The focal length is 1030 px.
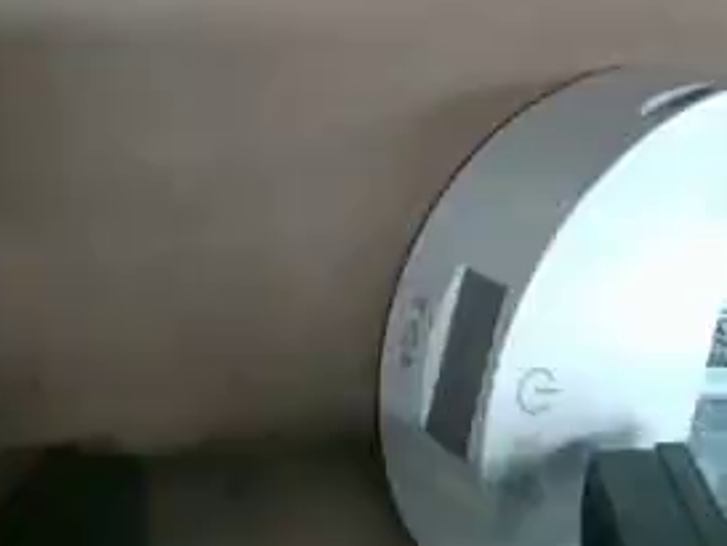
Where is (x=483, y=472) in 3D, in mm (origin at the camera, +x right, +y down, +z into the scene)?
(18, 30, 158)

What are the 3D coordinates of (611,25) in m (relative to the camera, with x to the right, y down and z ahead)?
(0.048, -0.048, 0.192)

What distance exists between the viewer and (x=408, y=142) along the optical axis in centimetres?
18.1

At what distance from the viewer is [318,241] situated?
0.585 feet

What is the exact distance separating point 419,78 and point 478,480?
0.225ft

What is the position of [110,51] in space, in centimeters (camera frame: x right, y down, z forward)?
(-3.8, -3.4, 15.7)

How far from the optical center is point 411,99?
7.05 inches

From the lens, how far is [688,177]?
0.536 ft

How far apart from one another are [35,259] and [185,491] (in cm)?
4.7

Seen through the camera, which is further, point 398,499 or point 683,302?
point 398,499

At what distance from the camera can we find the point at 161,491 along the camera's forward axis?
6.99 inches

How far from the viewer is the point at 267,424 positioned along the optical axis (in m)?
0.18

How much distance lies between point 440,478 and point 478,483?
0.01 metres

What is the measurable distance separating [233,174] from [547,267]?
53mm

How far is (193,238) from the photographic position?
0.556 feet

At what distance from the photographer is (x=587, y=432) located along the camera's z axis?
0.17 m

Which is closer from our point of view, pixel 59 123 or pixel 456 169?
pixel 59 123

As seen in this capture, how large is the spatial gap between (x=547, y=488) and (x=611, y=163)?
5.2cm

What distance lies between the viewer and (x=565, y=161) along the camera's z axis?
166 millimetres

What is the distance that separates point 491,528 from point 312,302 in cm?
4.8

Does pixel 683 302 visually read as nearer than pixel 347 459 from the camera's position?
Yes
